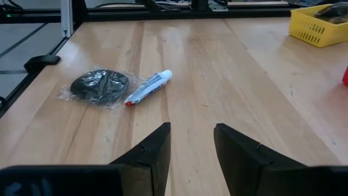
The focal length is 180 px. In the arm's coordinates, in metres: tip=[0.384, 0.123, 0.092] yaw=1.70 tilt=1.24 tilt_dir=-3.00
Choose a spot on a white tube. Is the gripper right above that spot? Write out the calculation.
White tube: at (149, 86)
Where the gripper would land: (189, 194)
Error right in the picture ≈ -0.050 m
Error up in the picture ≈ 0.143 m
Picture right, in the arm's axes = (cos(yaw), sin(yaw)) = (cos(1.70), sin(1.70)) = (-0.129, 0.992)
Picture up, in the arm's axes = (-sin(yaw), cos(yaw)) = (-0.992, -0.129)
Move = error right × picture right + error up × picture up = -0.050 × (-0.129, 0.992) + 0.143 × (-0.992, -0.129) = (-0.135, -0.068) m
Goal = tip + move = (0.384, 0.123) + (-0.135, -0.068) = (0.249, 0.055) m
Distance to move = √((-0.135)² + (-0.068)²) = 0.151 m
Lined up (within 0.02 m)? 0.151 ≥ 0.02, so no
